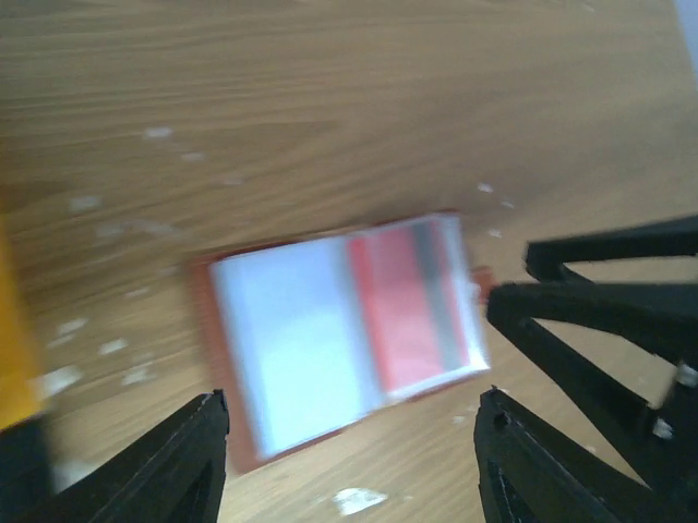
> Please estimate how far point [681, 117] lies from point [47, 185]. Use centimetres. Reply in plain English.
Estimated: 53.9 centimeters.
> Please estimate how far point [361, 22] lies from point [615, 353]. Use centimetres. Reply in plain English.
Estimated: 31.4 centimeters.
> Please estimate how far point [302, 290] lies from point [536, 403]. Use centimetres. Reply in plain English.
Estimated: 19.2 centimeters.
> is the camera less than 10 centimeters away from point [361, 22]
No.
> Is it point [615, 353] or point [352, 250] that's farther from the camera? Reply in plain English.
Point [615, 353].
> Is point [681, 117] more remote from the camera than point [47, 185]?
Yes.
